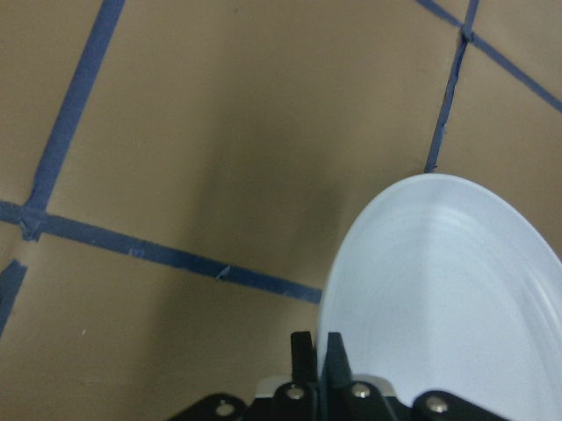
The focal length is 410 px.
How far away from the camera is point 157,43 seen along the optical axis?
0.763 ft

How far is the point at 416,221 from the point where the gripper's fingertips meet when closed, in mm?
82

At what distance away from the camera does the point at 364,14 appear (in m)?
0.295

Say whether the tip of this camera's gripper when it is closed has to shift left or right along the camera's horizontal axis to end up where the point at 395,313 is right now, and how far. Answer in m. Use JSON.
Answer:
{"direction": "right", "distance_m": 0.041}

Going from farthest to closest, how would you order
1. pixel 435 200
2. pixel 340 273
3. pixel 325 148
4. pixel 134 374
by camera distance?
pixel 325 148
pixel 134 374
pixel 435 200
pixel 340 273

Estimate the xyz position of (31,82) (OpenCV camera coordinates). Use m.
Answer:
(-0.128, -0.066, 0.206)

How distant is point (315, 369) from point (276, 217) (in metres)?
0.147

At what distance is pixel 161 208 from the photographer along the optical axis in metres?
0.237

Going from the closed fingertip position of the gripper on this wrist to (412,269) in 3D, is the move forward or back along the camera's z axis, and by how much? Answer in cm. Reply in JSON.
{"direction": "forward", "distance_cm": 3.8}

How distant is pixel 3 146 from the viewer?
0.663 feet

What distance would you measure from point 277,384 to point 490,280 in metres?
0.145

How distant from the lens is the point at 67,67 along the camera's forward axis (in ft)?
0.699

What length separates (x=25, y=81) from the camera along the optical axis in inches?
8.07

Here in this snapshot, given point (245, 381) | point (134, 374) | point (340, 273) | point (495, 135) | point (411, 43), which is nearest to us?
point (340, 273)

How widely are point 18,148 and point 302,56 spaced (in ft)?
0.583

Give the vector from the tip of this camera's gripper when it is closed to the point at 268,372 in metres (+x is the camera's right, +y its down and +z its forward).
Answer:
(-0.022, 0.049, 0.109)

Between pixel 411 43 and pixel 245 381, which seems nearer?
pixel 245 381

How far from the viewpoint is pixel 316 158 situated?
0.280 m

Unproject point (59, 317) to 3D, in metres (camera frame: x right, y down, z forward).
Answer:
(-0.119, 0.056, 0.215)

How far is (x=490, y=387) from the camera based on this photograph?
0.208 m

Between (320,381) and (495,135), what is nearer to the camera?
(320,381)

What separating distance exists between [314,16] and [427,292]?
0.196m

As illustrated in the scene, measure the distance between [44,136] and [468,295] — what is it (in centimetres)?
23.4

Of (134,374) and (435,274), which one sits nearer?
(435,274)

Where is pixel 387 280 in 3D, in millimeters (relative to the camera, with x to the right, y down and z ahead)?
(49, 32, 191)

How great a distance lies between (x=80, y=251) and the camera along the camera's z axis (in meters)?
0.219

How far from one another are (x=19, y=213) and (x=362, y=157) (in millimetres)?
216
